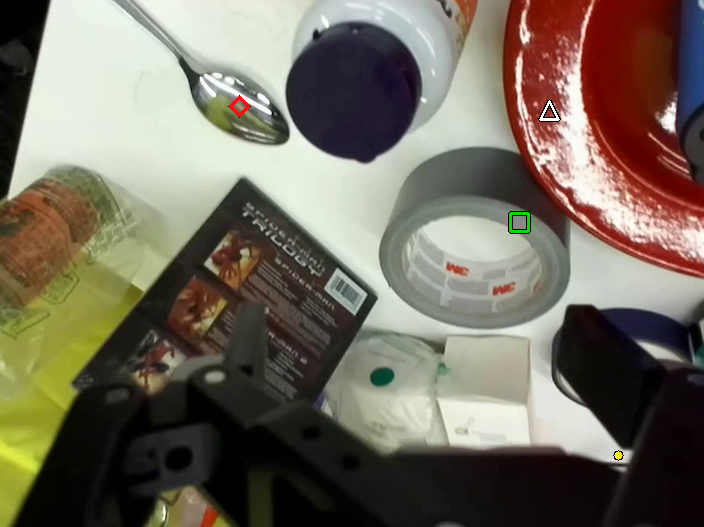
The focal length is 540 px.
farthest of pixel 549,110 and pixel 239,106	pixel 239,106
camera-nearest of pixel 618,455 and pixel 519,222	pixel 519,222
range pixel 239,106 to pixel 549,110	180 millimeters
